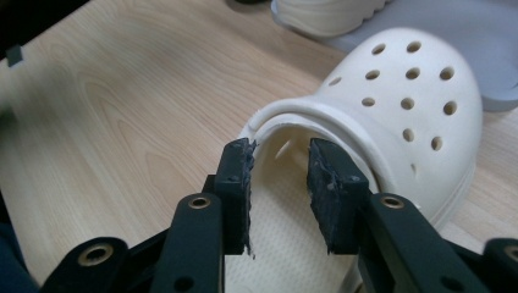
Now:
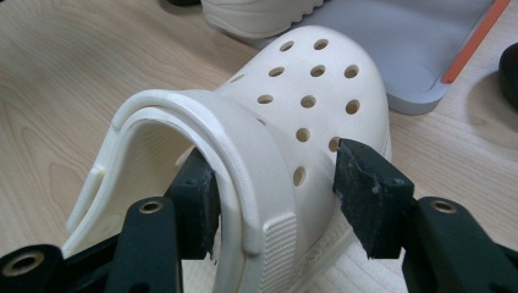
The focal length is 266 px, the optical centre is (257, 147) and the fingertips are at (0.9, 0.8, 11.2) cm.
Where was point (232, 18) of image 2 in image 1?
[308, 19]
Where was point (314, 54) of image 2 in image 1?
[408, 56]
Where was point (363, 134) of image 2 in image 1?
[461, 135]
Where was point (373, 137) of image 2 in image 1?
[470, 137]
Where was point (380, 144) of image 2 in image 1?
[473, 143]
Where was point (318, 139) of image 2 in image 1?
[422, 139]
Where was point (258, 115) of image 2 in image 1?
[371, 118]
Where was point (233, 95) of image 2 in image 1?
[335, 97]
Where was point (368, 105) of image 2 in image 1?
[465, 106]
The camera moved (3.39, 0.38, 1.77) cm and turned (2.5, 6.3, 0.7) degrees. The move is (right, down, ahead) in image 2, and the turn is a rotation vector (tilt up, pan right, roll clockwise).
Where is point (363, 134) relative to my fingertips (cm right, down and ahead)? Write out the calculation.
Match in image 1: (461, 135)
Lens distortion: small
With the camera's turn undone = (461, 135) rotated by (-2.5, -6.3, -0.7) degrees = (418, 145)
Parallax in x = 418 - 363 = 55 px
Pixels from centre = 418 - 257 = 161 px
Depth = (focal length × move right - pixels from centre × move ahead) / parallax = (266 × 3.39 - 161 × 1.77) / 55 = (901.74 - 284.97) / 55 = 616.77 / 55 = 11.2 cm
Right of the camera = (x - centre x) × depth / focal length = (363 - 257) × 11.2 / 266 = 4.5 cm
Down from the camera = (y - centre y) × depth / focal length = (134 - 147) × 11.2 / 266 = -0.5 cm
Offset = (right, down, depth) - fingertips = (4.5, -0.5, 11.2) - (0.9, 0.8, 11.2) = (3.6, -1.3, 0.0) cm
Between the fingers? maybe
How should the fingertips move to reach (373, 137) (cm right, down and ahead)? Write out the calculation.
Match in image 1: (470, 137)
Lens distortion: small
With the camera's turn undone = (470, 137) rotated by (-2.5, -6.3, -0.7) degrees = (426, 147)
Parallax in x = 426 - 373 = 53 px
Pixels from centre = 426 - 257 = 169 px
Depth = (focal length × move right - pixels from centre × move ahead) / parallax = (266 × 3.39 - 169 × 1.77) / 53 = (901.74 - 299.13) / 53 = 602.61 / 53 = 11.4 cm
Right of the camera = (x - centre x) × depth / focal length = (373 - 257) × 11.4 / 266 = 5.0 cm
Down from the camera = (y - centre y) × depth / focal length = (137 - 147) × 11.4 / 266 = -0.4 cm
Offset = (right, down, depth) - fingertips = (5.0, -0.4, 11.4) - (0.9, 0.8, 11.2) = (4.1, -1.2, 0.2) cm
Between the fingers? maybe
